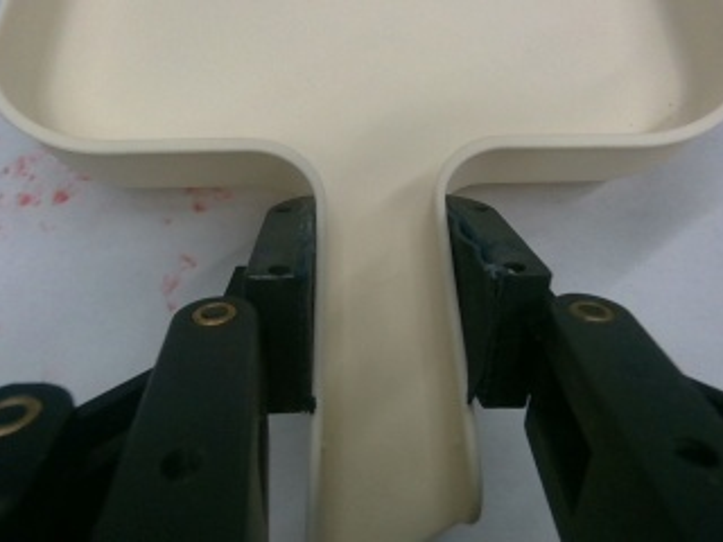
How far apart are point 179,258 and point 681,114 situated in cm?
12.4

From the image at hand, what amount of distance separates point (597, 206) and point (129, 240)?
0.124 metres

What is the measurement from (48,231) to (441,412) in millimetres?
113

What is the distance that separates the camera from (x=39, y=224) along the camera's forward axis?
130 millimetres

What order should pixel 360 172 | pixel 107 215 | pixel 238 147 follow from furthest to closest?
pixel 107 215, pixel 360 172, pixel 238 147

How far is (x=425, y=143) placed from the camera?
112mm

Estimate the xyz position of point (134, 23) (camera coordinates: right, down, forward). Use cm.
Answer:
(-6.1, -6.6, 12.8)

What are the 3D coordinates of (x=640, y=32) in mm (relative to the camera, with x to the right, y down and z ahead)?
(71, -61, 125)

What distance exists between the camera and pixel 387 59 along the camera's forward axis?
0.123 metres

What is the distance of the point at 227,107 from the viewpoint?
0.381ft

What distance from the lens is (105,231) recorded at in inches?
5.07

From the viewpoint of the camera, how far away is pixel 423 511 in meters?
0.081

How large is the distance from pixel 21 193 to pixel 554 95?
5.59 inches

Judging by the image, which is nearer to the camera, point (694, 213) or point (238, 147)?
point (238, 147)

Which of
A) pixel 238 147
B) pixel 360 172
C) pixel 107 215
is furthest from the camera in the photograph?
pixel 107 215

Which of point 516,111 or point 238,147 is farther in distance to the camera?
point 516,111

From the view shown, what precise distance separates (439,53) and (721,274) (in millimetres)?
92

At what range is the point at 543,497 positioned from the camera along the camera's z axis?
0.113 metres

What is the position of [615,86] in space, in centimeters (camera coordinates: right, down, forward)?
(6.0, -4.4, 11.7)

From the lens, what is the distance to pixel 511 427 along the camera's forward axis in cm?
11.5

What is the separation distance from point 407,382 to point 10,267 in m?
0.111

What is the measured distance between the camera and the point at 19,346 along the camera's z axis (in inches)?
4.80
